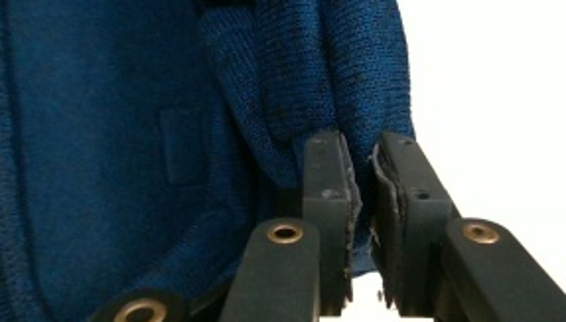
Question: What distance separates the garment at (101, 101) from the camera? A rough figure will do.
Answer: Roughly 18 cm.

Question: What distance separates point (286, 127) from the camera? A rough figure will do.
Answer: Roughly 14 cm.

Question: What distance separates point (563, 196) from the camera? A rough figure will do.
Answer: Roughly 30 cm.

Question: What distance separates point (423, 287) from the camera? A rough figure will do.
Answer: Roughly 8 cm.

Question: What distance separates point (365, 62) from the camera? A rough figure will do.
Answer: Roughly 12 cm.

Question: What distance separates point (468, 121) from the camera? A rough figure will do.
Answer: Roughly 28 cm.

